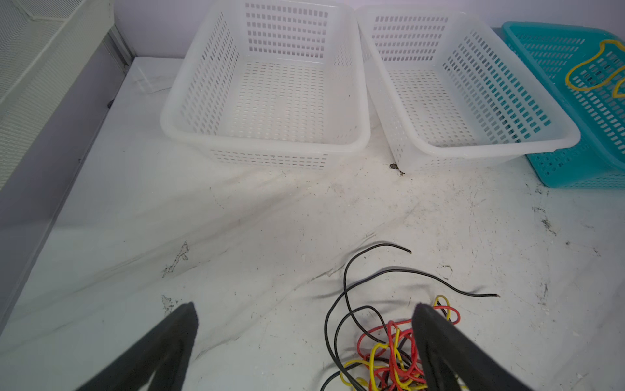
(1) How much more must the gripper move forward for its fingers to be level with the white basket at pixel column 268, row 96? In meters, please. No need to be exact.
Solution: 0.41 meters.
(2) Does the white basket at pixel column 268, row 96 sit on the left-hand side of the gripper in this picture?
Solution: Yep.
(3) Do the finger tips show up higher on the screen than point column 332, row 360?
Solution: Yep.
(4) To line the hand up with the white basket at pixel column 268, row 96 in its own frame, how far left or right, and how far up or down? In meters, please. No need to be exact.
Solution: 0.07 meters left and 0.05 meters up.
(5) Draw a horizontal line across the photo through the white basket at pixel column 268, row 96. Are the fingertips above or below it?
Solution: Below.
